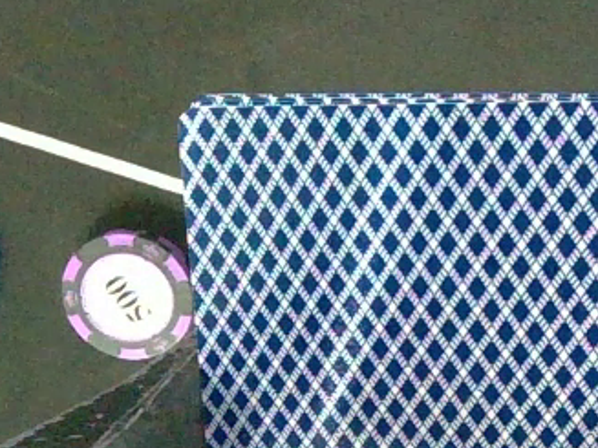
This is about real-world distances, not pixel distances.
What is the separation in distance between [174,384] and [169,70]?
14.0cm

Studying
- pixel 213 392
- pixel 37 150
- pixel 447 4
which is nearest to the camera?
pixel 213 392

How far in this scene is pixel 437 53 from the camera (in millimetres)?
221

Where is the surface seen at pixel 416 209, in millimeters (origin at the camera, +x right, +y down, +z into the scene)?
(16, -2, 106)

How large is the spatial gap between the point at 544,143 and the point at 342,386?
4.4cm

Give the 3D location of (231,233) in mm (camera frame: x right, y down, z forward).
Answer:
(-9, 1, 114)

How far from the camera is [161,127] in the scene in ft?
0.786

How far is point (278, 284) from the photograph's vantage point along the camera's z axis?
113 mm

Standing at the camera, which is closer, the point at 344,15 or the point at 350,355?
the point at 350,355

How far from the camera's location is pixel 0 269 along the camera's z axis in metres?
0.259

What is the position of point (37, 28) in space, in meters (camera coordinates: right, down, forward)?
(-0.073, -0.056, 0.238)

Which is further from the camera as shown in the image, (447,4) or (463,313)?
(447,4)

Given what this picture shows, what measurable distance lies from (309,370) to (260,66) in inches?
5.29

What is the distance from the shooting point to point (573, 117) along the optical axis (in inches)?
3.92

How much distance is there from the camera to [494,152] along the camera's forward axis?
0.103 metres

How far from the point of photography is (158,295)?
9.54 inches

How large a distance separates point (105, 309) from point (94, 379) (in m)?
0.032

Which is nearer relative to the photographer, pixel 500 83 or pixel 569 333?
pixel 569 333

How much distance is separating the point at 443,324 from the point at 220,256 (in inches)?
1.31

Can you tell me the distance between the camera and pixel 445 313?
0.350 feet

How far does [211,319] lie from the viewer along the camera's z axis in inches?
4.62

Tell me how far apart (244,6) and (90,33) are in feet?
0.148

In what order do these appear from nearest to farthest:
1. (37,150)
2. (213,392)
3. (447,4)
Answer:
(213,392) < (447,4) < (37,150)
